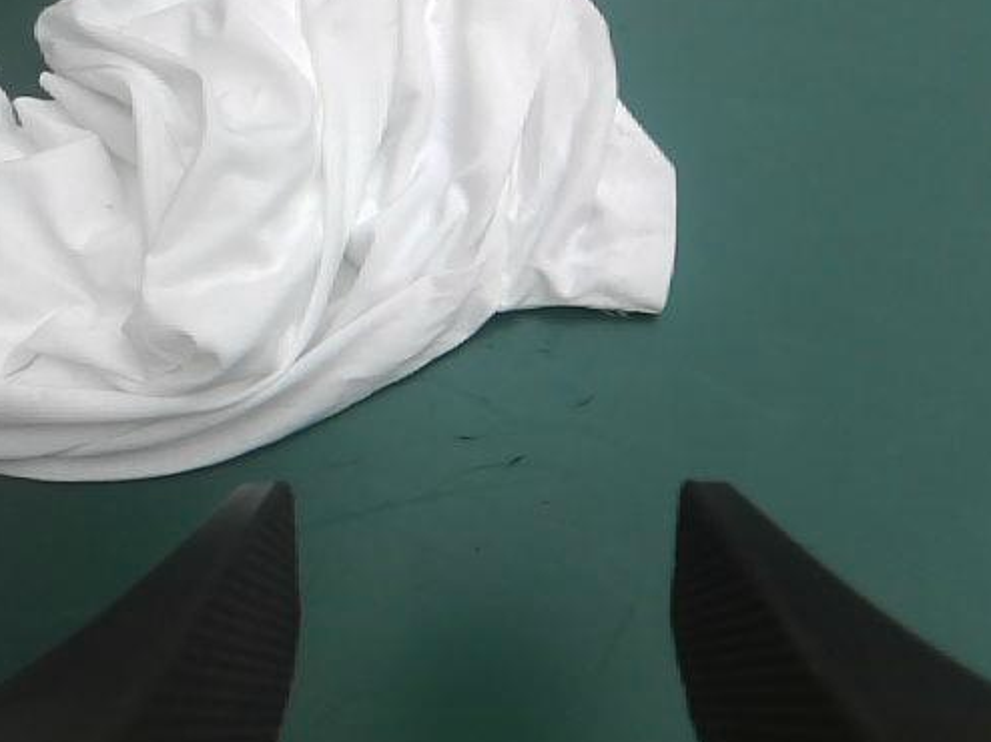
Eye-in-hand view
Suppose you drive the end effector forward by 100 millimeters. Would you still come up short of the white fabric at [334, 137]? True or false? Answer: True.
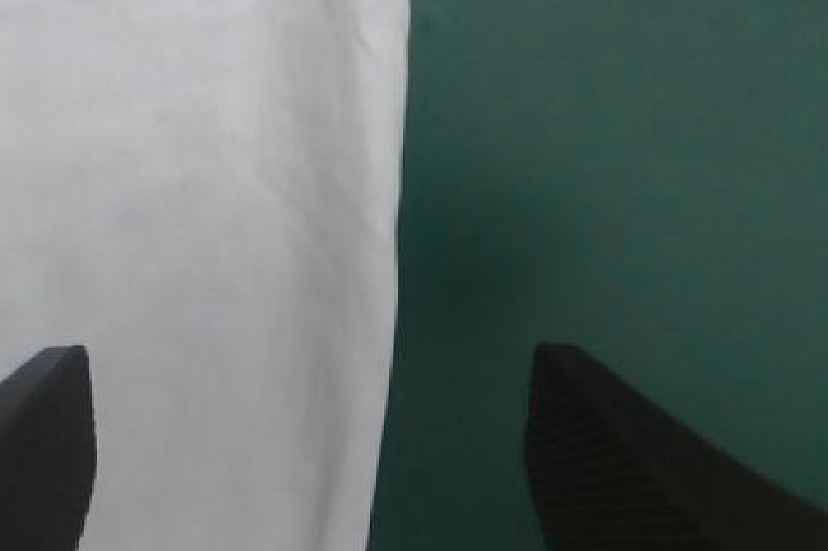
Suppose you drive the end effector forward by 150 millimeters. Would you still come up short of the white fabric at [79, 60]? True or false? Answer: False.
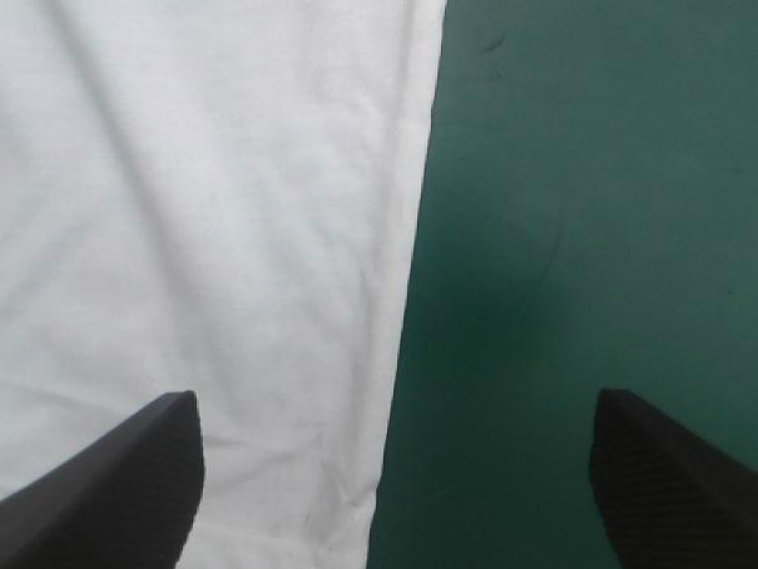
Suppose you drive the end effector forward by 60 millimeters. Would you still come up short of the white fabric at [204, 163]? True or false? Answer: True.
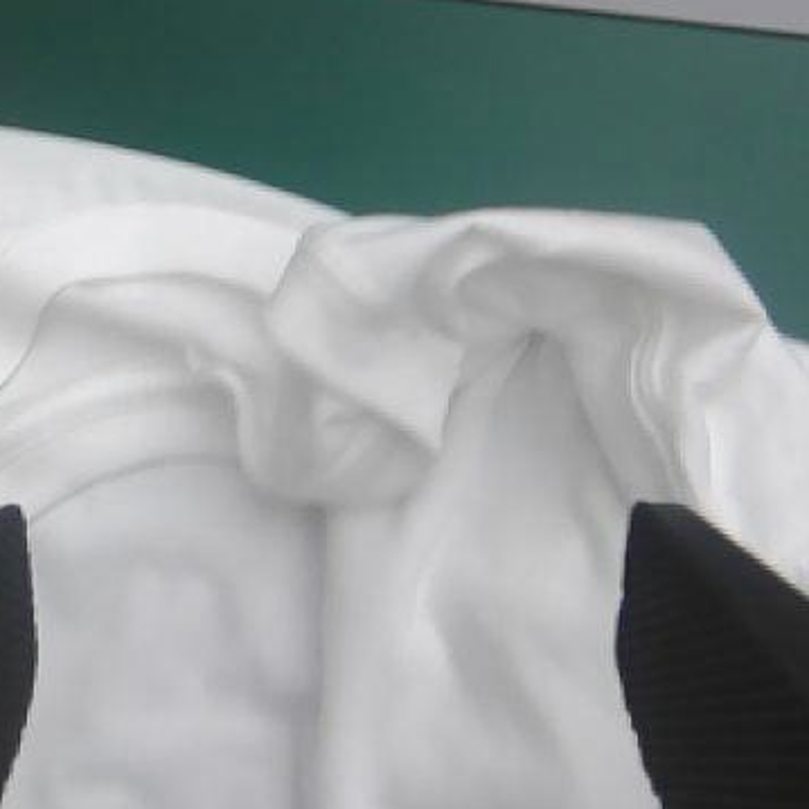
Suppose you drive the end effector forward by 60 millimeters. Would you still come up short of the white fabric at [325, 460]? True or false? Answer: True.
